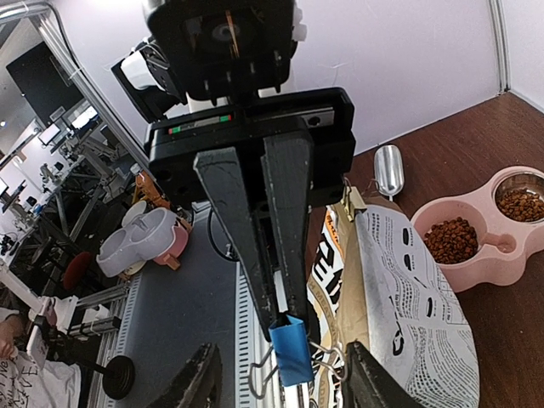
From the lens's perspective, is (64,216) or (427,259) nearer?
(427,259)

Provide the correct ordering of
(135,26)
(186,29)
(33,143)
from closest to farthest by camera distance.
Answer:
(186,29) < (135,26) < (33,143)

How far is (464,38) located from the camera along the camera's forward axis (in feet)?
1.81

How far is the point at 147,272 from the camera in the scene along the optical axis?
0.75 meters

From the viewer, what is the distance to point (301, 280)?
0.336ft

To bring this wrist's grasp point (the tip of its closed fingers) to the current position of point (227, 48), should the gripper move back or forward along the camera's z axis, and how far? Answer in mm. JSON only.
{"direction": "back", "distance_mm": 22}

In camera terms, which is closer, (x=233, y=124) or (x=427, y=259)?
(x=233, y=124)

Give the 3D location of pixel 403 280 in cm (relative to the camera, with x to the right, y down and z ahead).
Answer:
(10.4, 6.5, 21.6)

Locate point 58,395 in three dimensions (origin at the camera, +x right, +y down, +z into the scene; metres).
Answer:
(-0.668, 0.593, 0.564)

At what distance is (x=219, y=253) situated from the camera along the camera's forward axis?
65.9 centimetres

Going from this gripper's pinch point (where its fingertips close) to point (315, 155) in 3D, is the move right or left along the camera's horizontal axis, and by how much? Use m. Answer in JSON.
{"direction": "right", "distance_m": 0.018}

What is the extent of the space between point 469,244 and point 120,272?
823mm

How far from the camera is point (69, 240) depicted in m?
2.76

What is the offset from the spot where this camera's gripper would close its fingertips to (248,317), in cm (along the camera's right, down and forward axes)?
(-5.3, 16.0, 41.4)

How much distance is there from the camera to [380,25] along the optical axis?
0.55 metres

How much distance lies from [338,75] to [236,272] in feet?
1.65

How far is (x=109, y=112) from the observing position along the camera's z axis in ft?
2.04

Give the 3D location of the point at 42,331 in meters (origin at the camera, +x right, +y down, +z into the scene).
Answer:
(-0.456, 0.252, 0.393)

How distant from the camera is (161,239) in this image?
0.68m

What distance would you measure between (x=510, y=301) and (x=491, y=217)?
0.13 metres

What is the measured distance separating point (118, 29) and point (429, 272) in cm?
73.5

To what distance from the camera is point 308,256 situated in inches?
21.73

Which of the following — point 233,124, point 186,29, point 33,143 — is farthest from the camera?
point 33,143

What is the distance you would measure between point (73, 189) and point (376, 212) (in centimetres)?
451.2

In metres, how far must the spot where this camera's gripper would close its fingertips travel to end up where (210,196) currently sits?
0.07

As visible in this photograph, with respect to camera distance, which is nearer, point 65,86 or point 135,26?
point 135,26

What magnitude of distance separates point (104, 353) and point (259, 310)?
75.3 cm
